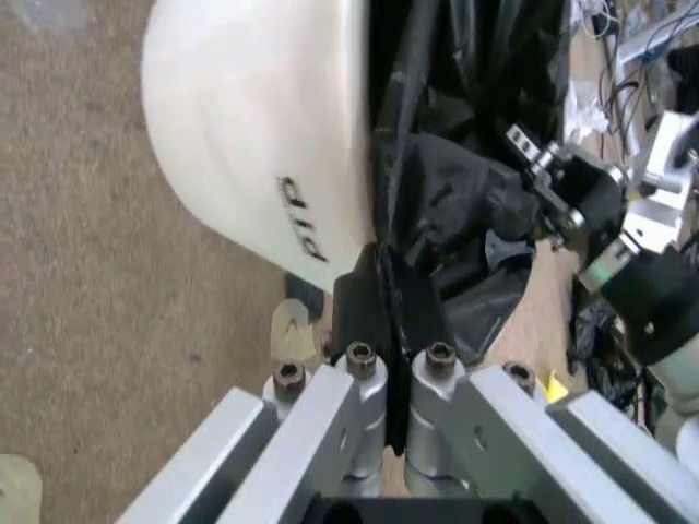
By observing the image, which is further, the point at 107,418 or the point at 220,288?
the point at 220,288

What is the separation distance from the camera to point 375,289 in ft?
0.385

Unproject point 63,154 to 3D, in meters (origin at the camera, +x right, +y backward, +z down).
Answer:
(-0.290, -0.357, -0.086)

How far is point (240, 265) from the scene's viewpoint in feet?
1.498

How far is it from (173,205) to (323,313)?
8.96 inches

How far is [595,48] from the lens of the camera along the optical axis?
1.327 meters

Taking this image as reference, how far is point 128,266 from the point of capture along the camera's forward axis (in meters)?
0.380

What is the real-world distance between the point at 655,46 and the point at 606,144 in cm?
43.9

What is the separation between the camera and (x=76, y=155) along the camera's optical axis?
1.193ft

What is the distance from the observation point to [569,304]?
3.109 ft

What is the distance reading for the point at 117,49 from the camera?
39.7 centimetres

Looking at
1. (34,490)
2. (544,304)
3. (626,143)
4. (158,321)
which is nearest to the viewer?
(34,490)

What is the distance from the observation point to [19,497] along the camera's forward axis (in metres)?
0.306

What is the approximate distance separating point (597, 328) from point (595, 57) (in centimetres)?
85.5

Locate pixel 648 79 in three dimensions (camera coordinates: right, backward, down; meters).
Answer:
(1.291, -1.507, -0.604)

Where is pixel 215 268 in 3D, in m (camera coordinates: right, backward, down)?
(-0.163, -0.437, 0.002)

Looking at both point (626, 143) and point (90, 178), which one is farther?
point (626, 143)

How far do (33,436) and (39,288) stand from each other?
101 mm

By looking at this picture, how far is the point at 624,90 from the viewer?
1.385 m

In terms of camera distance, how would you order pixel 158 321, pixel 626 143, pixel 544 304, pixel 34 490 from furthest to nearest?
pixel 626 143, pixel 544 304, pixel 158 321, pixel 34 490

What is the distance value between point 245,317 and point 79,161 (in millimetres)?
216

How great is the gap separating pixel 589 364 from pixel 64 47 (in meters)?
1.156

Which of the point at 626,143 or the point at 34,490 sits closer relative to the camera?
the point at 34,490
